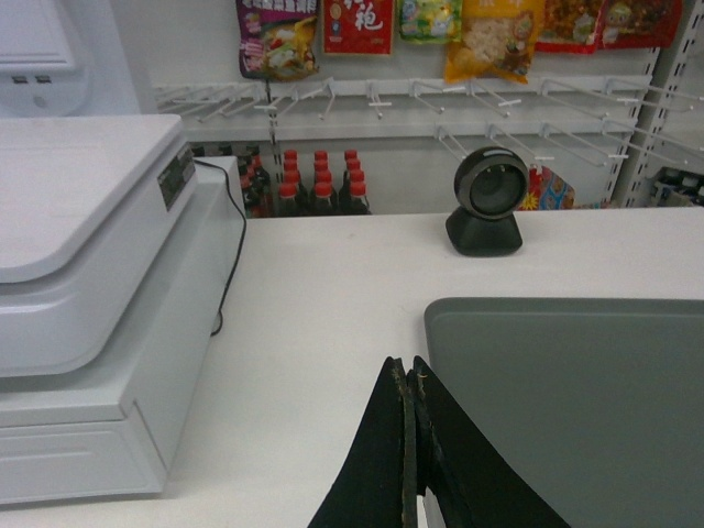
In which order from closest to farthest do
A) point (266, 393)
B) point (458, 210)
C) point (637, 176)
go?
point (266, 393), point (458, 210), point (637, 176)

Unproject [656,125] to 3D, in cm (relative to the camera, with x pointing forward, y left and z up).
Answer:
(108.5, -72.3, 37.1)

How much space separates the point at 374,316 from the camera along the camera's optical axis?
482 millimetres

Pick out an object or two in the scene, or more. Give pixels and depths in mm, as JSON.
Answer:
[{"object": "bare counter", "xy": [330, 319], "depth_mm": 479}]

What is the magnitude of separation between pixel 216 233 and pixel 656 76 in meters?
1.102

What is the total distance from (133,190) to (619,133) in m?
1.151

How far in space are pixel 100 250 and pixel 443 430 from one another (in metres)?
0.257

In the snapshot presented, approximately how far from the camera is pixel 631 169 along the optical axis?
115.3 cm

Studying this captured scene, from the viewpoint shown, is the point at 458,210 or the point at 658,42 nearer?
the point at 458,210

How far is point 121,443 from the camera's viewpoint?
10.56 inches

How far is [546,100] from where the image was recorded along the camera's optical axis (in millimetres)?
1031

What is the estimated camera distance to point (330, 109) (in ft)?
3.311

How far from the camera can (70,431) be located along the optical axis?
259 mm

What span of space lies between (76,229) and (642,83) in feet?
3.936

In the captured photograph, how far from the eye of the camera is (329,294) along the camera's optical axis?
51.6cm

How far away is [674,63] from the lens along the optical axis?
3.311ft

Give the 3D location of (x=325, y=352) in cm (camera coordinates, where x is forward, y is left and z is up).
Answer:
(43.7, 3.8, -7.6)

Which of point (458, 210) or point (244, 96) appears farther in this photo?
point (244, 96)
